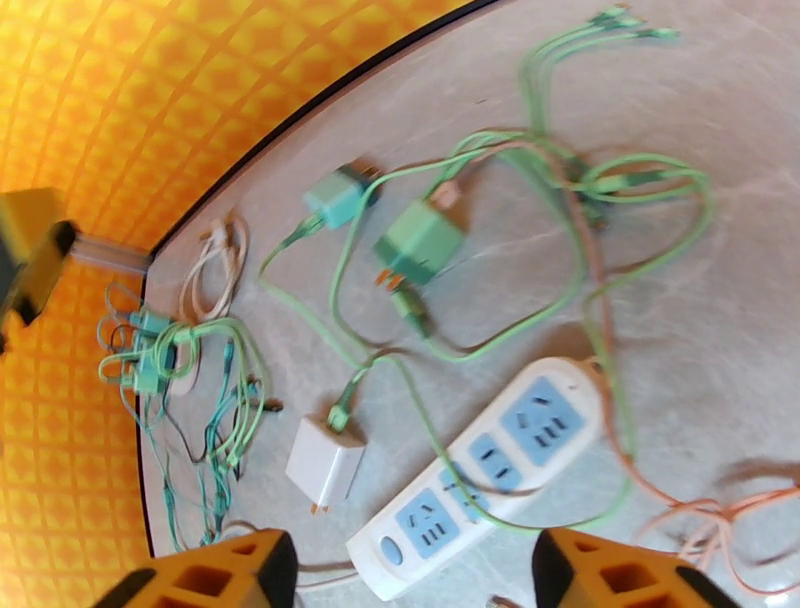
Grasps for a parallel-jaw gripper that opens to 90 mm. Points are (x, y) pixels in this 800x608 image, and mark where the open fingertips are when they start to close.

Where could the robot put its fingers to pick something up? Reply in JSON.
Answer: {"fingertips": [[313, 411], [373, 454]]}

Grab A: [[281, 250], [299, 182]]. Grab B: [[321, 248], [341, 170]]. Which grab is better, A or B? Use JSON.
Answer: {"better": "B", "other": "slips"}

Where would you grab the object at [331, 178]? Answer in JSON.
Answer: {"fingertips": [[318, 249], [371, 158]]}

